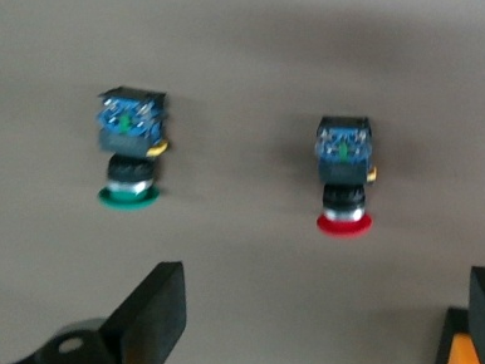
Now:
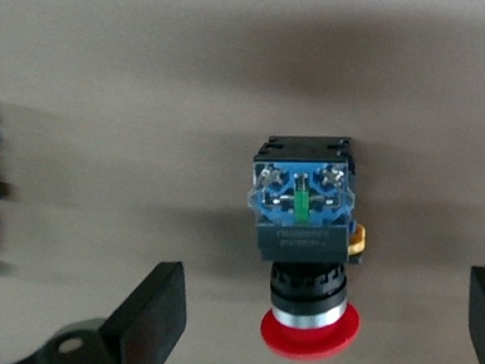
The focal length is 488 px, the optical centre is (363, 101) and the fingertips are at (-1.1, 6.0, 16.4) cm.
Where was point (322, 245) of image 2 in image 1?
[353, 175]
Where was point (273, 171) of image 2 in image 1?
[327, 134]
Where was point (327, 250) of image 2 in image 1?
[356, 178]
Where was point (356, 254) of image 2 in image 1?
[371, 181]
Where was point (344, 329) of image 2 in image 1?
[363, 223]
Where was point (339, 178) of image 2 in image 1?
[364, 139]
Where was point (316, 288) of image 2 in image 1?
[349, 198]
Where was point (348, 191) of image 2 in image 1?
[368, 145]
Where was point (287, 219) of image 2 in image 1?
[334, 160]
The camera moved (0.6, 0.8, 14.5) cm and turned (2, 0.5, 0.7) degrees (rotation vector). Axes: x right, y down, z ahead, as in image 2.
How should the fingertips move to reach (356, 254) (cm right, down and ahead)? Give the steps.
Same point in image 1: (371, 181)
Lens distortion: small
With the camera's turn undone = (371, 181) rotated by (-2, -0.5, -0.7) degrees = (368, 199)
Shift in y = 199 − 254 = -55 px
Pixels from centre = 199 − 101 = 98 px
Depth = (focal length × move down − pixels from centre × move ahead) ÷ shift = (488 × 0.8 − 98 × 14.5) ÷ (-55) = (390.4 − 1421) ÷ (-55) = -1030.6 ÷ (-55) = 18.7 cm
Right of the camera = (x − centre x) × depth ÷ focal length = (356 − 363) × 18.7 ÷ 488 = -0.3 cm
Down from the camera = (y − centre y) × depth ÷ focal length = (254 − 101) × 18.7 ÷ 488 = 5.9 cm
Offset = (right, down, depth) − fingertips = (-0.3, 5.9, 18.7) − (-1.1, 6.0, 16.4) = (0.8, -0.1, 2.3) cm
Between the fingers? no
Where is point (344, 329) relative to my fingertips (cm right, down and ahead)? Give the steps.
Same point in image 1: (363, 223)
Lens distortion: small
With the camera's turn undone = (363, 223) rotated by (-2, -0.5, -0.7) degrees = (360, 241)
Shift in y = 241 − 329 = -88 px
Pixels from centre = 241 − 101 = 140 px
Depth = (focal length × move down − pixels from centre × move ahead) ÷ shift = (488 × 0.8 − 140 × 14.5) ÷ (-88) = (390.4 − 2030) ÷ (-88) = -1639.6 ÷ (-88) = 18.6 cm
Right of the camera = (x − centre x) × depth ÷ focal length = (344 − 363) × 18.6 ÷ 488 = -0.7 cm
Down from the camera = (y − centre y) × depth ÷ focal length = (329 − 101) × 18.6 ÷ 488 = 8.7 cm
Offset = (right, down, depth) − fingertips = (-0.7, 8.7, 18.6) − (-1.1, 6.0, 16.4) = (0.4, 2.7, 2.2) cm
Between the fingers? no
